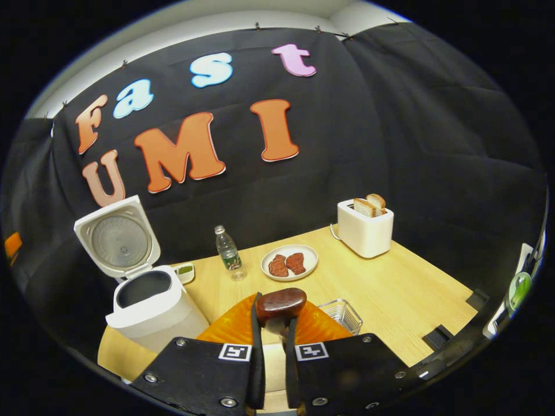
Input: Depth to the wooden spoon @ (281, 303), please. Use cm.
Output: Looking through the camera, the wooden spoon @ (281, 303) is about 9.5 centimeters away.
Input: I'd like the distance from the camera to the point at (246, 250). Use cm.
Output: The camera sees the point at (246, 250) at a depth of 80.5 centimeters.
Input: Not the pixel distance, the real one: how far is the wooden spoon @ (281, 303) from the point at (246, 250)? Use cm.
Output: The actual distance between the wooden spoon @ (281, 303) and the point at (246, 250) is close to 74.0 centimeters.
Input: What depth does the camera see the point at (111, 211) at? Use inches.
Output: The camera is separated from the point at (111, 211) by 13.3 inches.
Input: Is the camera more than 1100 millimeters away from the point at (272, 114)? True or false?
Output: false
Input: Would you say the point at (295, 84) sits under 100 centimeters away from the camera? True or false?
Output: true
